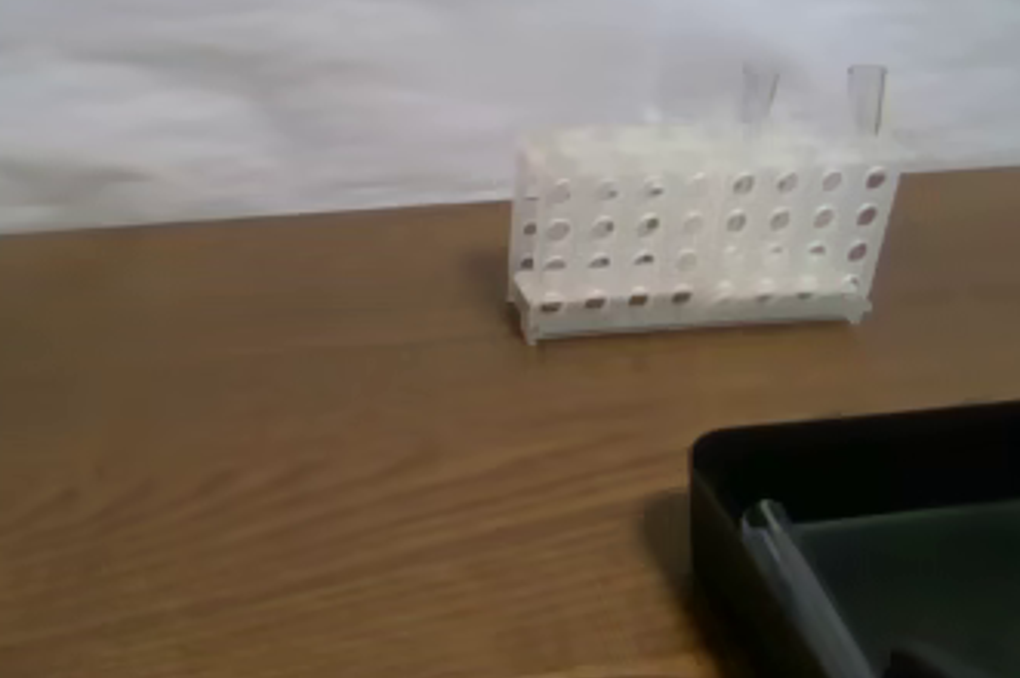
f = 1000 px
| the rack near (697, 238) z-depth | 48 centimetres. |
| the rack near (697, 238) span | 19 centimetres. |
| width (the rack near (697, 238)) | 10 centimetres. |
